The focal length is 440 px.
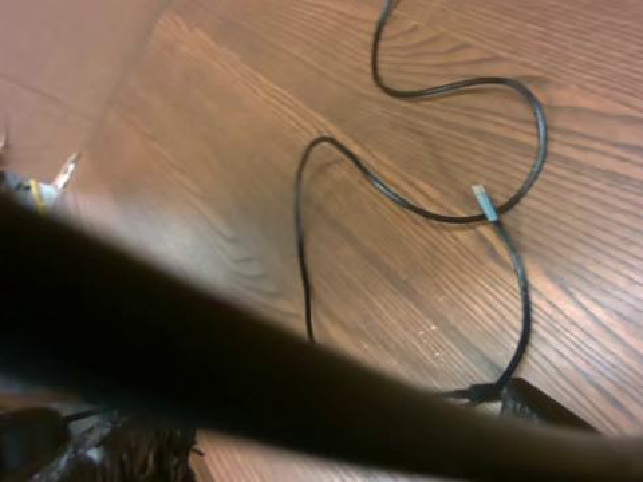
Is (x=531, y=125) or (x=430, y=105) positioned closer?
(x=531, y=125)

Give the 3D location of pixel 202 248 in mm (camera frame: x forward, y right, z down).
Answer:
(527, -139, 9)

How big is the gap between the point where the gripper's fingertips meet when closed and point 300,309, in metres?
0.32

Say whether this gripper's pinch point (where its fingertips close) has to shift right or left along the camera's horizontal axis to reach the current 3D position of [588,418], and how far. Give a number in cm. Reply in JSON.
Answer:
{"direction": "right", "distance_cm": 15.7}

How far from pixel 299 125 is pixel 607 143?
0.30 meters

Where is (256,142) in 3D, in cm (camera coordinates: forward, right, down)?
(51.3, -7.5, -11.5)

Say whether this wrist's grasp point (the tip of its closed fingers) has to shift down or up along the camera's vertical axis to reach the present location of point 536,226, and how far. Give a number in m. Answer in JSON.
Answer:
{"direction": "up", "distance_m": 0.044}

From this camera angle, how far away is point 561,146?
11.81 inches

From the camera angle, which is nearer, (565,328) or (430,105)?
(565,328)

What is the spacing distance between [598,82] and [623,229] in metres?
0.11

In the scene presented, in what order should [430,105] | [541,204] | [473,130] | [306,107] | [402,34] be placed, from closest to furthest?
[541,204], [473,130], [430,105], [402,34], [306,107]

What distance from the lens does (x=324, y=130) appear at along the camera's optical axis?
0.45m

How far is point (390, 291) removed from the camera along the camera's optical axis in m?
0.36

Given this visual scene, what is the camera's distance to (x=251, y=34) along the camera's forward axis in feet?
1.89

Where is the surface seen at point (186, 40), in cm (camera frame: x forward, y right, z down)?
(67.7, -20.5, -30.7)

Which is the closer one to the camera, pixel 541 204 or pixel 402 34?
pixel 541 204

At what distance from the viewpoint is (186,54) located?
666 mm

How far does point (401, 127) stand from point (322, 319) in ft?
0.62

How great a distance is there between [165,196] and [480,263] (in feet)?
1.46

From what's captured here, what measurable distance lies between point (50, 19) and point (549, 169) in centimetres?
77.3

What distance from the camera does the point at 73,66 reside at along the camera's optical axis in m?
0.75

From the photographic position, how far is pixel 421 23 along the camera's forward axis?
0.41 metres

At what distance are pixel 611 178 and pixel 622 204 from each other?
0.02m

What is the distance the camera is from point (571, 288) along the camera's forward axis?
27.6 cm

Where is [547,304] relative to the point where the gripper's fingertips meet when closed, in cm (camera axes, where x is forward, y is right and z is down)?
(18.8, 14.6, 0.9)

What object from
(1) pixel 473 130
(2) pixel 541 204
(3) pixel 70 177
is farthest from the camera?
(3) pixel 70 177

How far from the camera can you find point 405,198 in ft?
1.22
